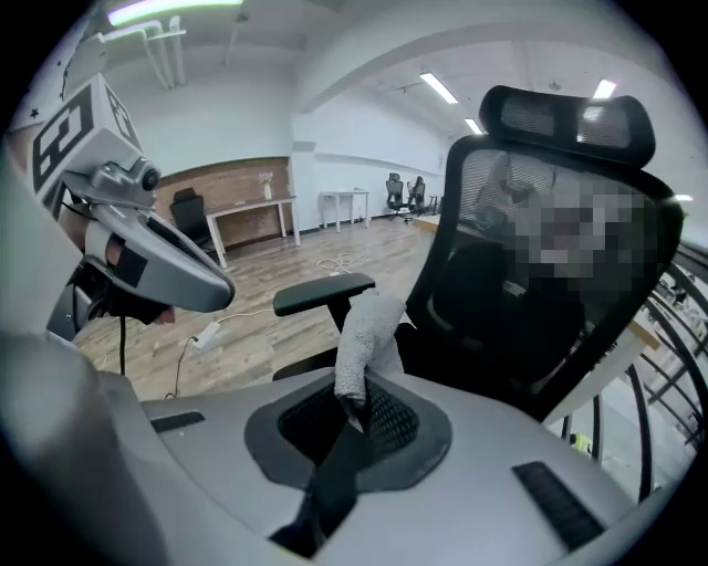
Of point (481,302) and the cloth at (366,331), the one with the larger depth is point (481,302).
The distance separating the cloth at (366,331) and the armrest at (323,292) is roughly 10 inches.
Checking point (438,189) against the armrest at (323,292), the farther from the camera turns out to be point (438,189).
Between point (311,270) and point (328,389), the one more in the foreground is point (328,389).
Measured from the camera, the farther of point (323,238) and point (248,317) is point (323,238).
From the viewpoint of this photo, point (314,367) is 15 inches away.
